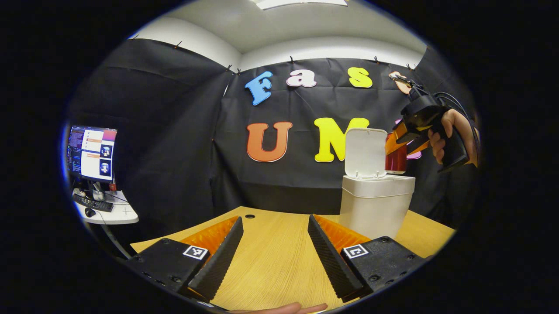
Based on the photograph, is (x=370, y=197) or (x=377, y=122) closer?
(x=370, y=197)

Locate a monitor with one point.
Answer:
(92,152)

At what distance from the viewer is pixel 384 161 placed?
0.39m

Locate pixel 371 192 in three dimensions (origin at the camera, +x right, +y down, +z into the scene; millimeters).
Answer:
(212, 80, 255)

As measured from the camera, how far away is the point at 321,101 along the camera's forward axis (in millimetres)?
805

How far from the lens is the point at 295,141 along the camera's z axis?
818mm

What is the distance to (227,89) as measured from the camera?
0.97 m

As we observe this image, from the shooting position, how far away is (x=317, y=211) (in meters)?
0.74

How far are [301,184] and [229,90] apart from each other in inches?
39.21

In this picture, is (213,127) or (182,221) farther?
(213,127)

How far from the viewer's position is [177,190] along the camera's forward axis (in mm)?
665

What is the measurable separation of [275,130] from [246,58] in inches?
49.62

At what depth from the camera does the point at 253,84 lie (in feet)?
3.08

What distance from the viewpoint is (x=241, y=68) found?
3.532 feet

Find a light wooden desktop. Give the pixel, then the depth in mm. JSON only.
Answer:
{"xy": [275, 257], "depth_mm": 336}

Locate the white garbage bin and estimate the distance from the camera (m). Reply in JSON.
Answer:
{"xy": [375, 205], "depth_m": 0.252}

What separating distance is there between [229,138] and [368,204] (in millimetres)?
889

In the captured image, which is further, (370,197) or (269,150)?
(269,150)

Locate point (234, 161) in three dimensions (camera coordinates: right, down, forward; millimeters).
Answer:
(-276, -5, 877)

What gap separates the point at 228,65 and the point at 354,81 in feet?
3.71

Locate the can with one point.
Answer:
(396, 159)
